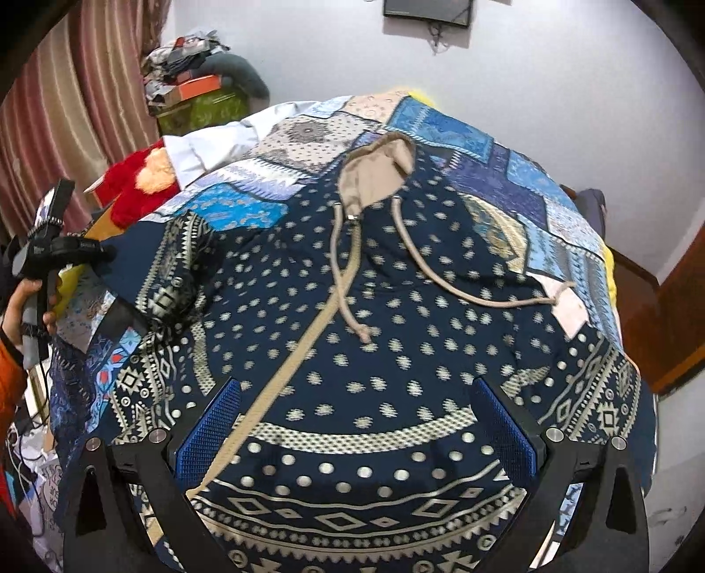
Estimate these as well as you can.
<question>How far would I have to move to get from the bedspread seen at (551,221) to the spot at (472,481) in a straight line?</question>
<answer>Roughly 435 mm.</answer>
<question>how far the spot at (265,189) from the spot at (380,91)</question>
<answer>Roughly 1182 mm.</answer>
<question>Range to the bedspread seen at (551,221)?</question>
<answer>Roughly 370 mm.</answer>
